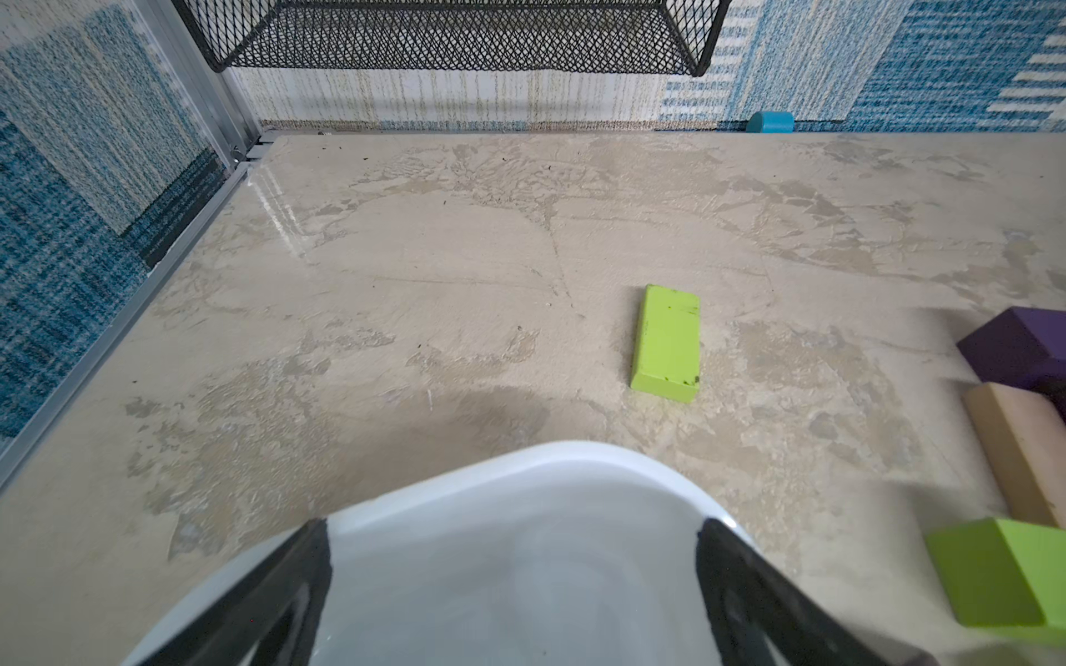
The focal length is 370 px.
The distance between the lens and the green cube at (668,331) is 19 cm.
A grasp on the green cube at (668,331) requires a jaw opening of about 3 cm.
